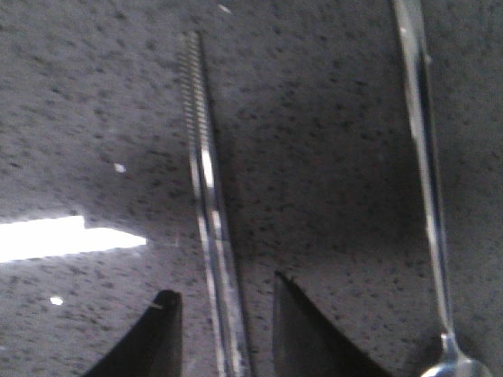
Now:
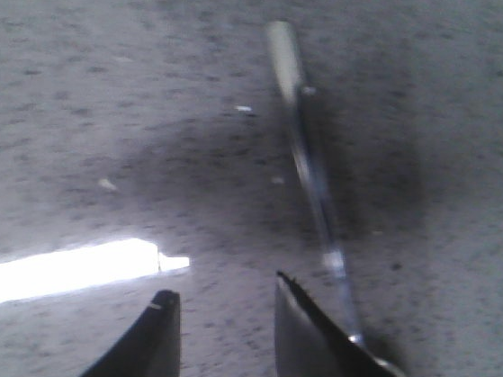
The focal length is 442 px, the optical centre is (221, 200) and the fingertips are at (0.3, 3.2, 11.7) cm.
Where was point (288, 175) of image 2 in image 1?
[395, 152]
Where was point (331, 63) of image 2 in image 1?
[456, 32]
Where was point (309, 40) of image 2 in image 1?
[435, 4]
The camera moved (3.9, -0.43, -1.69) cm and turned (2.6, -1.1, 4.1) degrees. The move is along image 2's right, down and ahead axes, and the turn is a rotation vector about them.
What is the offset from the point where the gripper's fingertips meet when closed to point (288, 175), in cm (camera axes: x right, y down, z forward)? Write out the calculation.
Match in image 1: (395, 152)
Lens distortion: small
With the camera's turn undone = (395, 152) rotated by (-2.6, 1.1, -4.1) degrees = (401, 159)
Shift in x = 401 - 288 = 113 px
Pixels from centre = 401 - 221 = 180 px
Depth = (focal length * move right - pixels from centre * move ahead) / shift = (442 * 3.9 - 180 * (-1.69)) / 113 = (1723.8 - (-304.2)) / 113 = 2028 / 113 = 17.9 cm
Right of the camera = (x - centre x) * depth / focal length = (288 - 221) * 17.9 / 442 = 2.7 cm
Down from the camera = (y - centre y) * depth / focal length = (175 - 200) * 17.9 / 442 = -1.0 cm
Offset = (right, down, depth) - fingertips = (2.7, -1.0, 17.9) - (0.3, 3.2, 11.7) = (2.4, -4.2, 6.2) cm
Between the fingers? no
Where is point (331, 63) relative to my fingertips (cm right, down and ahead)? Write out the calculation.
Match in image 1: (456, 32)
Lens distortion: small
With the camera's turn undone = (456, 32) rotated by (-2.6, 1.1, -4.1) degrees = (451, 37)
Shift in x = 451 - 331 = 120 px
Pixels from centre = 451 - 221 = 230 px
Depth = (focal length * move right - pixels from centre * move ahead) / shift = (442 * 3.9 - 230 * (-1.69)) / 120 = (1723.8 - (-388.7)) / 120 = 2112.5 / 120 = 17.6 cm
Right of the camera = (x - centre x) * depth / focal length = (331 - 221) * 17.6 / 442 = 4.4 cm
Down from the camera = (y - centre y) * depth / focal length = (63 - 200) * 17.6 / 442 = -5.5 cm
Offset = (right, down, depth) - fingertips = (4.4, -5.5, 17.6) - (0.3, 3.2, 11.7) = (4.1, -8.7, 5.9) cm
Between the fingers? no
